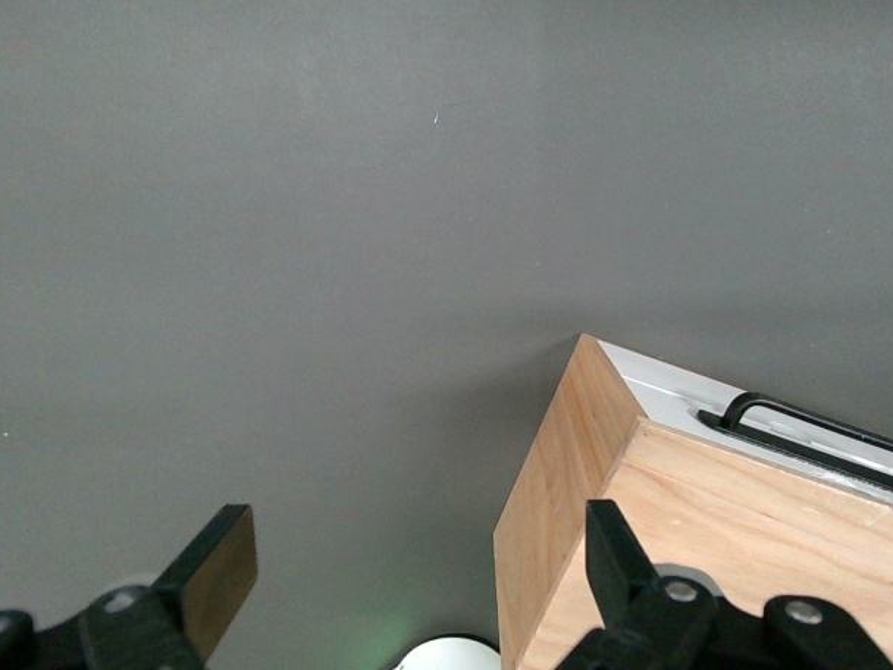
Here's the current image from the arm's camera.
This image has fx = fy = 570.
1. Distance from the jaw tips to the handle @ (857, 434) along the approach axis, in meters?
Looks like 0.266 m.
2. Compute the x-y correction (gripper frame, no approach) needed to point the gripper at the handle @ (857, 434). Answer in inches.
It's 12.4 in right and 1.8 in down in the gripper's frame.
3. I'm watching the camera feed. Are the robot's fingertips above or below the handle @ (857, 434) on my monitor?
The robot's fingertips appear below the handle @ (857, 434) in the image.
